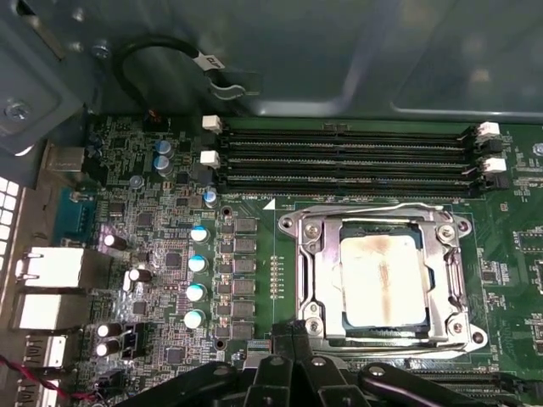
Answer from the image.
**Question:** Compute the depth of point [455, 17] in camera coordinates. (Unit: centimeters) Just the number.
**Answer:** 12.7

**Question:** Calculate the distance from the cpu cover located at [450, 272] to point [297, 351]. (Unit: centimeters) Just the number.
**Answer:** 9.5

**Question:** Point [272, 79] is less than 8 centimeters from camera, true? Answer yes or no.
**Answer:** no

